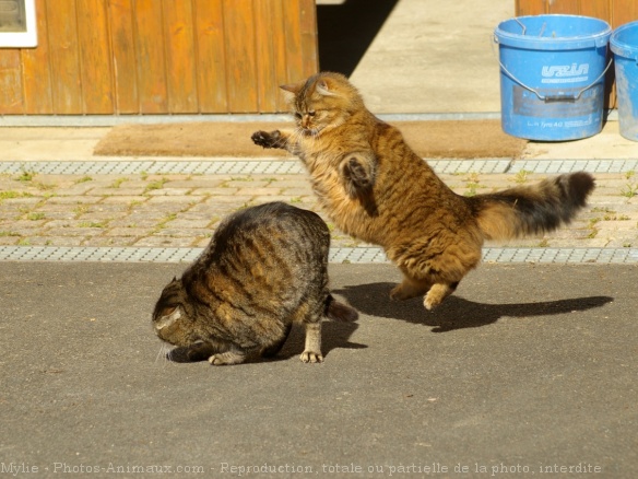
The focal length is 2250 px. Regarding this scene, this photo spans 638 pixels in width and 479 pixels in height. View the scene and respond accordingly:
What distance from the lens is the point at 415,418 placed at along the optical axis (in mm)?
10646

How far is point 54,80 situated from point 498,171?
573 centimetres

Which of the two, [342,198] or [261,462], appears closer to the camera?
[261,462]

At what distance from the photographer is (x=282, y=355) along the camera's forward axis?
1251 centimetres

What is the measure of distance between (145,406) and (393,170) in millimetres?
2553

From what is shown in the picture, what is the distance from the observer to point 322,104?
13.0 metres

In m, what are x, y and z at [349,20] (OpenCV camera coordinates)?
(0.42, -3.03, 31.11)

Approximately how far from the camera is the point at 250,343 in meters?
11.9

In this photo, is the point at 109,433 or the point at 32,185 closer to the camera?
the point at 109,433

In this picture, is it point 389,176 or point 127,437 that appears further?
point 389,176

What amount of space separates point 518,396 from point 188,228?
6.33 m

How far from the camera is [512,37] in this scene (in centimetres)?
1989

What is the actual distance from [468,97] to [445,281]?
1088 cm

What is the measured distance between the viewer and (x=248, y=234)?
39.5ft

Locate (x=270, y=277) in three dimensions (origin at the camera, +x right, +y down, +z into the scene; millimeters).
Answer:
(-256, 198, 11815)

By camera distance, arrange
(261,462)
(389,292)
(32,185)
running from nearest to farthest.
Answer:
(261,462), (389,292), (32,185)

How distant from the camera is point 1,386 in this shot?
1184cm

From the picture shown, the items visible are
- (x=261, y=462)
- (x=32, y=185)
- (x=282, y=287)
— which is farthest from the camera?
(x=32, y=185)

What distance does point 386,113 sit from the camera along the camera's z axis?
22.3 m

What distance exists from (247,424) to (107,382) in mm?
1429

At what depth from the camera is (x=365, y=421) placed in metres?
10.6

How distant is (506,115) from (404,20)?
1047 cm

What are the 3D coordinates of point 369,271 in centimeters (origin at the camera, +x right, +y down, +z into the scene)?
(34, 22, 1515)
